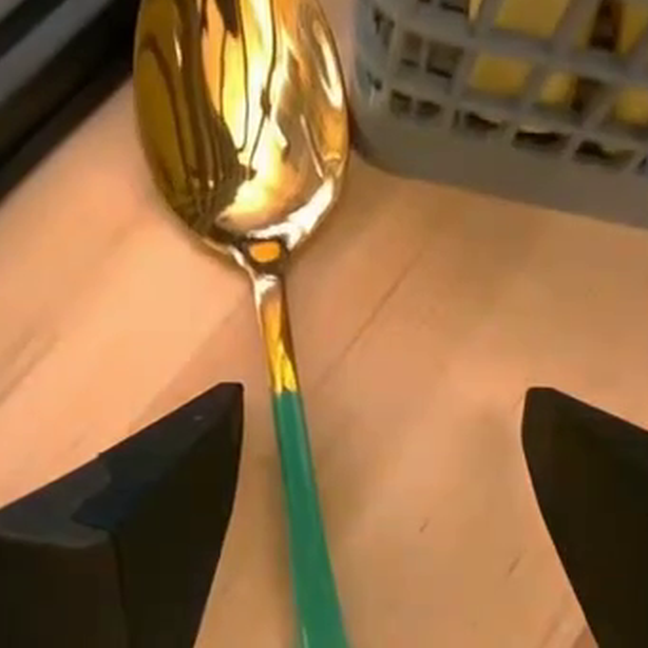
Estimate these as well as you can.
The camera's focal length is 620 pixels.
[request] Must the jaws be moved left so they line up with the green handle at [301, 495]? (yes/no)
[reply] Yes.
